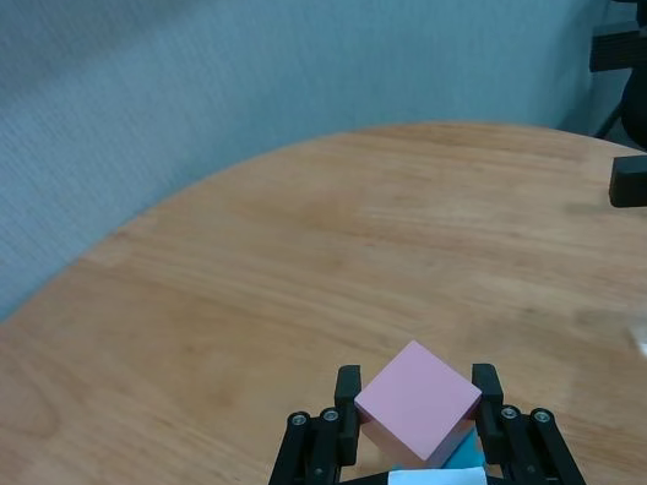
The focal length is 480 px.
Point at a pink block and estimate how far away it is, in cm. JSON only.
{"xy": [418, 404], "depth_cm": 14.6}
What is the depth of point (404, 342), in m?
0.283
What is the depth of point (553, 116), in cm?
112.3
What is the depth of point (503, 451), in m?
0.138
